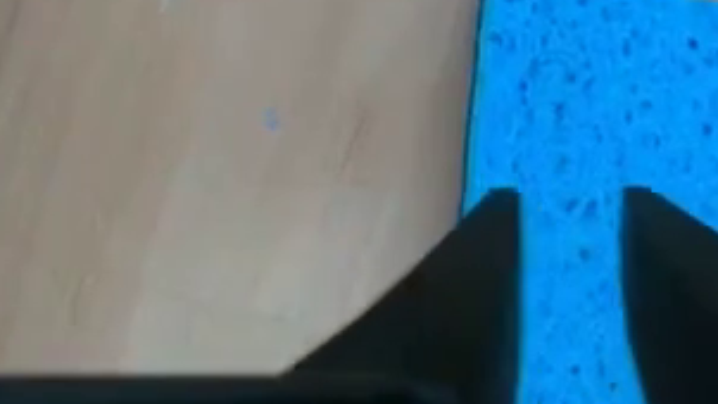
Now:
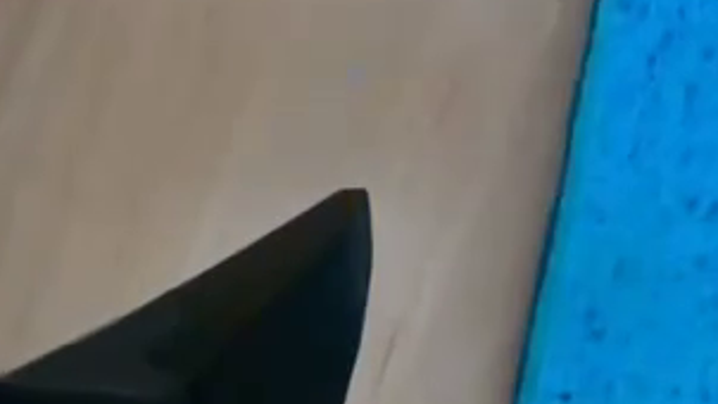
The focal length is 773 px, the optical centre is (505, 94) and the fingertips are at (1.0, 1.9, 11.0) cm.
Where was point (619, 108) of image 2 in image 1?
[499, 128]
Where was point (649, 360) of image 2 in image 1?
[549, 342]
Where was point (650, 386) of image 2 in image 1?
[552, 366]
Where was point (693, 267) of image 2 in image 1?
[578, 258]
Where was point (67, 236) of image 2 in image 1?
[30, 276]
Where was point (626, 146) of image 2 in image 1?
[508, 160]
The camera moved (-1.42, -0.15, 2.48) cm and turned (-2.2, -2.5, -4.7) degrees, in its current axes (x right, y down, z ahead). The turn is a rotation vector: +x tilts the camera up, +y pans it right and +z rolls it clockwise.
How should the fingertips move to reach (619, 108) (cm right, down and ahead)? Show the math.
In image 1: (499, 128)
Lens distortion: small
Without the rotation = (499, 128) rotated by (2.2, 2.5, 4.7) degrees = (531, 99)
Parallax in x = 531 − 619 = -88 px
Pixels from centre = 531 − 505 = 26 px
Depth = (focal length × move right − pixels from centre × move ahead) ÷ parallax = (773 × (-1.42) − 26 × 2.48) ÷ (-88) = (-1097.66 − 64.48) ÷ (-88) = -1162.14 ÷ (-88) = 13.2 cm
Right of the camera = (x − centre x) × depth ÷ focal length = (619 − 505) × 13.2 ÷ 773 = 1.9 cm
Down from the camera = (y − centre y) × depth ÷ focal length = (108 − 94) × 13.2 ÷ 773 = 0.2 cm
From the fingertips = (right, down, depth) − fingertips = (1.9, 0.2, 13.2) − (1.0, 1.9, 11.0) = (0.9, -1.7, 2.2) cm
Between the fingers? no
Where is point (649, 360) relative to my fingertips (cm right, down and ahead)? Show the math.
In image 1: (549, 342)
Lens distortion: small
Without the rotation = (549, 342) rotated by (2.2, 2.5, 4.7) degrees = (563, 314)
Parallax in x = 563 − 649 = -86 px
Pixels from centre = 563 − 505 = 58 px
Depth = (focal length × move right − pixels from centre × move ahead) ÷ parallax = (773 × (-1.42) − 58 × 2.48) ÷ (-86) = (-1097.66 − 143.84) ÷ (-86) = -1241.5 ÷ (-86) = 14.4 cm
Right of the camera = (x − centre x) × depth ÷ focal length = (649 − 505) × 14.4 ÷ 773 = 2.7 cm
Down from the camera = (y − centre y) × depth ÷ focal length = (360 − 94) × 14.4 ÷ 773 = 5.0 cm
From the fingertips = (right, down, depth) − fingertips = (2.7, 5.0, 14.4) − (1.0, 1.9, 11.0) = (1.7, 3.1, 3.4) cm
Between the fingers? no
